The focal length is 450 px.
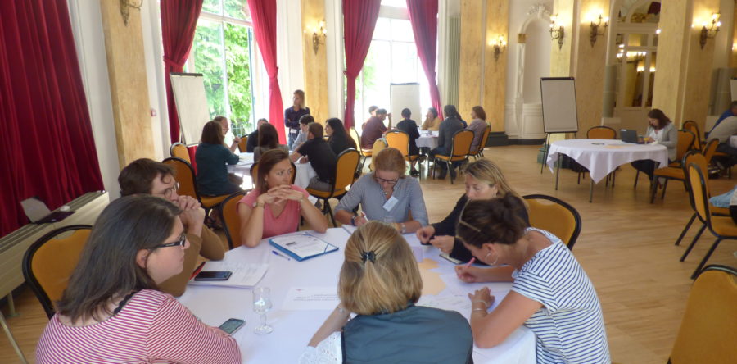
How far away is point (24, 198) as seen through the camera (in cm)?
343

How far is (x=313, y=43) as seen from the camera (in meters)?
8.94

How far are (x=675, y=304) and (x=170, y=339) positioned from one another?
130 inches

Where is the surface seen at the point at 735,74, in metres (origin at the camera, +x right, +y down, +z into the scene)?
(9.00, -2.64, 11.14)

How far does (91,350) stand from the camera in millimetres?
1108

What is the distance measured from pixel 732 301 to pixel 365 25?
9651 millimetres

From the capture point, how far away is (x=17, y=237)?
3.09 meters

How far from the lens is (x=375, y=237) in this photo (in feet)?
3.90

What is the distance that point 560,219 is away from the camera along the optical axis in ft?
7.70

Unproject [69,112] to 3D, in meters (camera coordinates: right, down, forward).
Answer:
(-2.68, -0.62, 4.07)

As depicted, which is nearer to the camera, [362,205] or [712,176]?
[362,205]

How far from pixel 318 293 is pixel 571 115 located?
7636 millimetres

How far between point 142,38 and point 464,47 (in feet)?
25.9

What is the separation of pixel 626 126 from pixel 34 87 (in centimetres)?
1311

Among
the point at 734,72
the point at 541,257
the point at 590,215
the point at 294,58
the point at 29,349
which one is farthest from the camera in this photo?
the point at 734,72

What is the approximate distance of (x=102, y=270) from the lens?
1.15 metres

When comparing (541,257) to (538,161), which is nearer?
(541,257)

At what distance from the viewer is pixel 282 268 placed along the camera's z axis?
2023 mm

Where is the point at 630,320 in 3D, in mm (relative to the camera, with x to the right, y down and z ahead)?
(1683, 885, 2916)

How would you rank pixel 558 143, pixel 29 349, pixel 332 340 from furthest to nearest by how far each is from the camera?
pixel 558 143, pixel 29 349, pixel 332 340

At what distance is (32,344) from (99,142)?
247cm

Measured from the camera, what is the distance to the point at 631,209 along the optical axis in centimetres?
563
